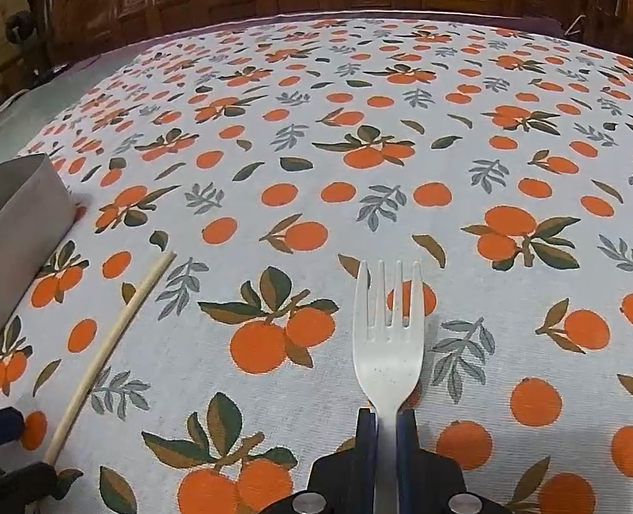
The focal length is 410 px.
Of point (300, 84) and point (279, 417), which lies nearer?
point (279, 417)

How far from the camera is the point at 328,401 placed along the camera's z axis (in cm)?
14.8

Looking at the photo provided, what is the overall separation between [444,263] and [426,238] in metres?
0.018

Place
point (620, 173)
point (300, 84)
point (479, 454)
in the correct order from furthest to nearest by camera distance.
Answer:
point (300, 84)
point (620, 173)
point (479, 454)

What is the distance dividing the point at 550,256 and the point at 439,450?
0.370ft

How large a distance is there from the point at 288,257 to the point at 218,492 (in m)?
0.114

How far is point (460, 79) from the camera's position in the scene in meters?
0.335

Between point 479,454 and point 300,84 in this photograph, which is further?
point 300,84

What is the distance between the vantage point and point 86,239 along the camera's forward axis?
10.05 inches

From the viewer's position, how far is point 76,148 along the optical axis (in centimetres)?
38.4

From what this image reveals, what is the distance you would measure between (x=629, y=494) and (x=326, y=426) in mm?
117

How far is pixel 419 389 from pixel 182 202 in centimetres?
18.8

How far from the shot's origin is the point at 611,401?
122 millimetres

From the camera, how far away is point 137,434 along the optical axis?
15.0 cm

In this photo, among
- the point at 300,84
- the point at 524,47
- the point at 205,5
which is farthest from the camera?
the point at 205,5

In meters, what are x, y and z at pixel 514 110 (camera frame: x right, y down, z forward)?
(0.149, -0.121, 0.284)

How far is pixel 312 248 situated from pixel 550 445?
5.49 inches

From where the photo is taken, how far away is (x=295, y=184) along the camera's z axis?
246 millimetres

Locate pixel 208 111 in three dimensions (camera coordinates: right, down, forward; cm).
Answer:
(-10.2, -13.4, 35.5)

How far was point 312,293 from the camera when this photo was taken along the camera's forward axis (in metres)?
0.185

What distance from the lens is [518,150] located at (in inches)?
9.63

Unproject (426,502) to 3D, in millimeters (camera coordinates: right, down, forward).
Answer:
(22, 51, 73)
